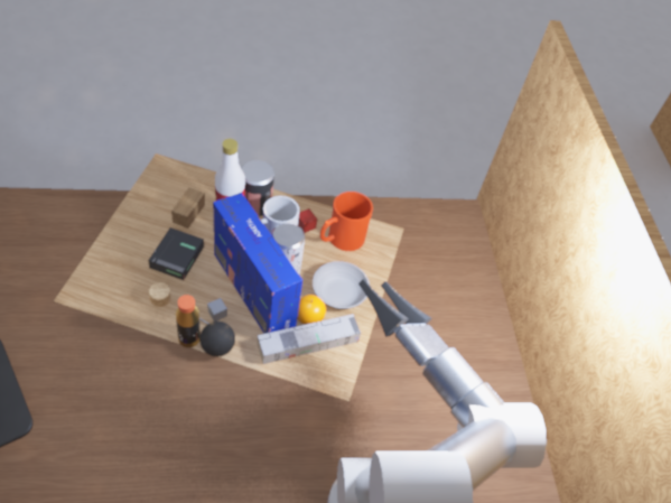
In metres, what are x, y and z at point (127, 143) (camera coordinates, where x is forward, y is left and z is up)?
(2.780, 0.841, 0.435)

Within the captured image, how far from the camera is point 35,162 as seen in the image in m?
2.66

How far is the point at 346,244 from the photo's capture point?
1.49 meters

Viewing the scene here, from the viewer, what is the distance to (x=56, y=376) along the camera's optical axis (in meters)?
1.24

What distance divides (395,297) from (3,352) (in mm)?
719

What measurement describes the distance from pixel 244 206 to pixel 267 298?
0.19 m

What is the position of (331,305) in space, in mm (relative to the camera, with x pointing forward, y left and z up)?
(1374, 9, -106)

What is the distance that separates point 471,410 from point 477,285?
20.15 inches

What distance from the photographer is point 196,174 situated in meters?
1.59

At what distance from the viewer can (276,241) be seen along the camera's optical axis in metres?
1.34

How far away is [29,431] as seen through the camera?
1.17 meters

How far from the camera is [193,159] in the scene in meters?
2.77

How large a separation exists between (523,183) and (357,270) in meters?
0.37

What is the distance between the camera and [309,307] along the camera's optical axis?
52.64 inches

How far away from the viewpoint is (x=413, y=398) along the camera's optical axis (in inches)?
51.51

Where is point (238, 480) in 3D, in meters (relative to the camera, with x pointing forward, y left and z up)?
(1.171, 0.165, -0.386)
